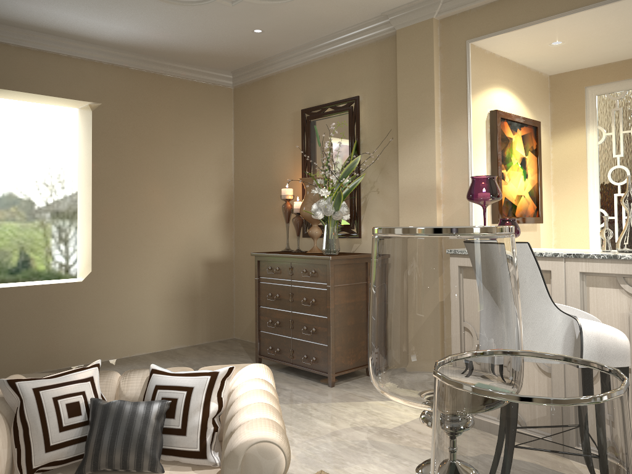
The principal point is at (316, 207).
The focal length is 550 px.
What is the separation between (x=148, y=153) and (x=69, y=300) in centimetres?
127

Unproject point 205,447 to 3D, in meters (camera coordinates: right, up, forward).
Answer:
(-0.30, -0.65, 1.47)

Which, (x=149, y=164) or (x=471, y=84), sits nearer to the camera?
(x=471, y=84)

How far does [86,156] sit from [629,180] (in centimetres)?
361

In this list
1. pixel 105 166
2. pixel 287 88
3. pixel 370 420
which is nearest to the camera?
pixel 370 420

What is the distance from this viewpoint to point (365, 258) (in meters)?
3.61

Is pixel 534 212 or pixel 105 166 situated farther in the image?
pixel 105 166

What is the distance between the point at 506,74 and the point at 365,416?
2.27 metres

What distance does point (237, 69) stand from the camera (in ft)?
15.9

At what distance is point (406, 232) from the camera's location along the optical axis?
85cm

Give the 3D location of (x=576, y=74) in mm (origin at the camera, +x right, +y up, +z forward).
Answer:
(1817, 927, 3817)

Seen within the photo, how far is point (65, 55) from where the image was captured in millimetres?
3969

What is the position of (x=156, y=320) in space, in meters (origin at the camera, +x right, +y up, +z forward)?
(-1.28, -0.91, 4.40)

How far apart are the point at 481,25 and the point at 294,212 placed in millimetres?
1751

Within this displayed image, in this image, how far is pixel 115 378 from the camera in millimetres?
1682

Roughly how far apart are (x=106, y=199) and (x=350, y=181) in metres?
1.91

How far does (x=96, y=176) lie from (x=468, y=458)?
3971 mm

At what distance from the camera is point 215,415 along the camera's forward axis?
1.53m

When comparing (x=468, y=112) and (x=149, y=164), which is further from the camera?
(x=149, y=164)

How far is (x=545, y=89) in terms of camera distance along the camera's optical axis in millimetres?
3913

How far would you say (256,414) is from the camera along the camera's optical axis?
1314 millimetres

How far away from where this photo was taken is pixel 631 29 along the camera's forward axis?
3.03 m

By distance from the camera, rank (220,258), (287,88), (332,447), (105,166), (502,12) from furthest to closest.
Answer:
1. (220,258)
2. (287,88)
3. (105,166)
4. (502,12)
5. (332,447)
